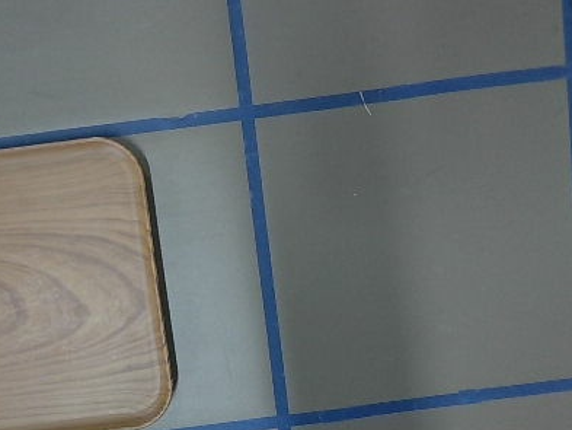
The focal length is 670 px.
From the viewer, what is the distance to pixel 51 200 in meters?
0.494

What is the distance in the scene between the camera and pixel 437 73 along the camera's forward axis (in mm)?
513

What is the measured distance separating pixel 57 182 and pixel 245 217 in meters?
0.143

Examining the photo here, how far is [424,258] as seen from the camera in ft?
1.725

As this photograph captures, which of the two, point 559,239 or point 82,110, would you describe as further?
point 559,239

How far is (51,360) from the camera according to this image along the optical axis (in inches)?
19.91

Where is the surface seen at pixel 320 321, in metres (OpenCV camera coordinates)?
(0.027, 0.082, 0.523)

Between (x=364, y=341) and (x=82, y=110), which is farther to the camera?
(x=364, y=341)

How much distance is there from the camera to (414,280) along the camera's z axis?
1.728 feet

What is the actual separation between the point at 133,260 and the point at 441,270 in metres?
0.236

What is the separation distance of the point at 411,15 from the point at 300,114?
0.351ft

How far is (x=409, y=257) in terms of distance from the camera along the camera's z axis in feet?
1.721

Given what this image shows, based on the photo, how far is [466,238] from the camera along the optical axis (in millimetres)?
527

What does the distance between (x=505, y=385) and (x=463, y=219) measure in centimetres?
13.7

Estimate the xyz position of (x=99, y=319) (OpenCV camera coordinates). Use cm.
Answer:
(-14.3, 8.0, 50.6)

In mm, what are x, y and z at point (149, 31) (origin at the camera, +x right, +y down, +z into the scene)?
(-100, -134, 491)

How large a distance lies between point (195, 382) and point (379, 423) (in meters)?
0.148

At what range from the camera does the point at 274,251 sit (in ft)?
1.689

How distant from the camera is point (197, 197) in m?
0.505

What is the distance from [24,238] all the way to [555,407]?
433 mm
